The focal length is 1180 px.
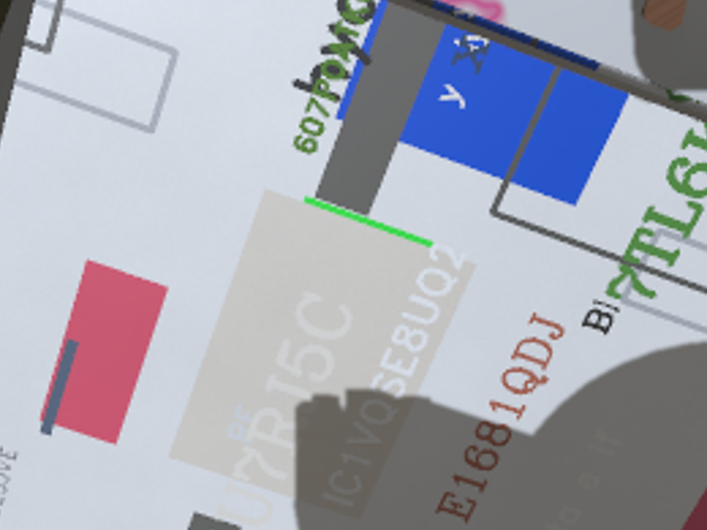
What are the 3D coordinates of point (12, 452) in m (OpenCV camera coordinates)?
(-0.063, 0.035, 0.214)

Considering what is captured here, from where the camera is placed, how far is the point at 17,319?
20.5cm

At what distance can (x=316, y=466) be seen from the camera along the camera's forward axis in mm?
216

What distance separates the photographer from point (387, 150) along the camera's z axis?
0.641 feet

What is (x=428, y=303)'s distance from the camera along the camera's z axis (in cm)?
20.5

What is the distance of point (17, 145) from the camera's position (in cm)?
19.4

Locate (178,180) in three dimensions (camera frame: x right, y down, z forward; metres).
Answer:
(-0.029, -0.014, 0.197)

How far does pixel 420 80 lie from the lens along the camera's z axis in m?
0.191

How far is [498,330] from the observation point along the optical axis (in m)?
0.207

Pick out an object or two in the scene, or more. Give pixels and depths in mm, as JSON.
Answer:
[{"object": "book", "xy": [439, 327], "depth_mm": 206}]

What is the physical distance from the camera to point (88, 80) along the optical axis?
191 millimetres
